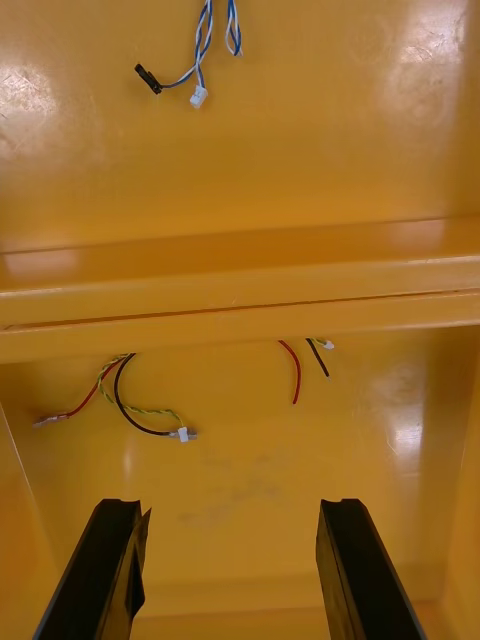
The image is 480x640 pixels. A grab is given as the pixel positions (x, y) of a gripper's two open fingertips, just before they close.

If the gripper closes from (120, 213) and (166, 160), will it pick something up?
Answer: No

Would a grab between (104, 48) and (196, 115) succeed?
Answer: Yes

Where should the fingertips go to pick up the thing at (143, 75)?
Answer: [[132, 104], [171, 59]]

